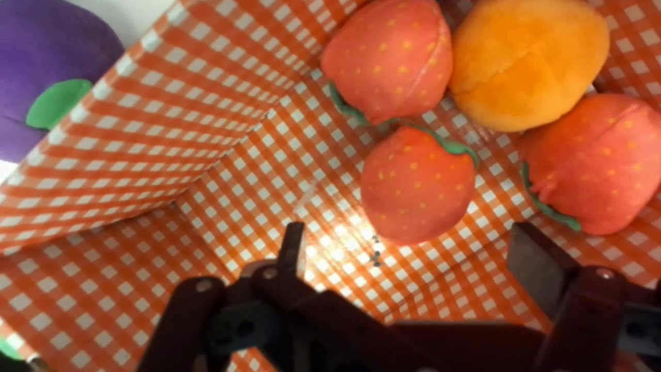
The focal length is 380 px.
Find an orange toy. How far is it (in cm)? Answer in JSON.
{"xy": [529, 62], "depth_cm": 13.8}
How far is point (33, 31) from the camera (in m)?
0.15
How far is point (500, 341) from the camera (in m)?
0.09
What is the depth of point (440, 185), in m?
0.15
